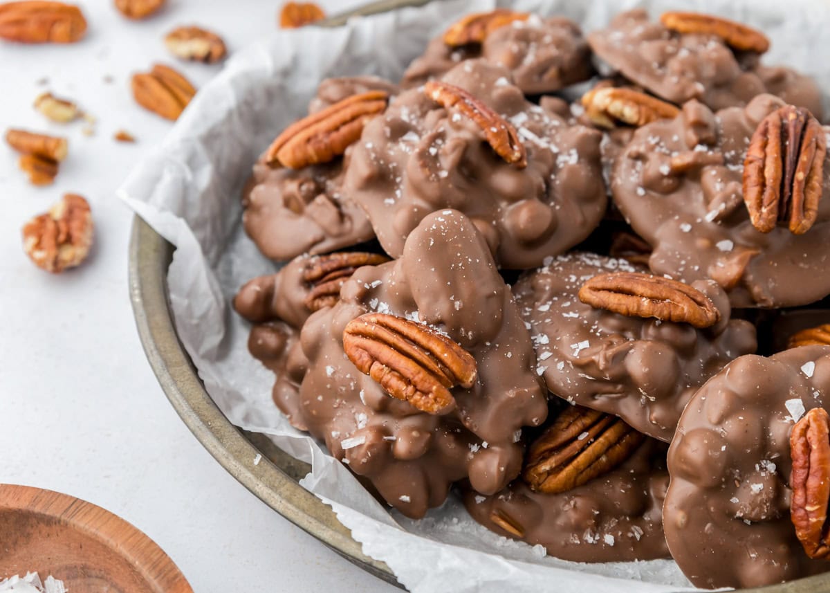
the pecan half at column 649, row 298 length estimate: 32 millimetres
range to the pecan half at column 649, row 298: 298 millimetres
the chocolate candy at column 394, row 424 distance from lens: 301 millimetres
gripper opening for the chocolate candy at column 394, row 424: 54 millimetres
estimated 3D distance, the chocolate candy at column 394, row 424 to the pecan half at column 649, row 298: 65 millimetres
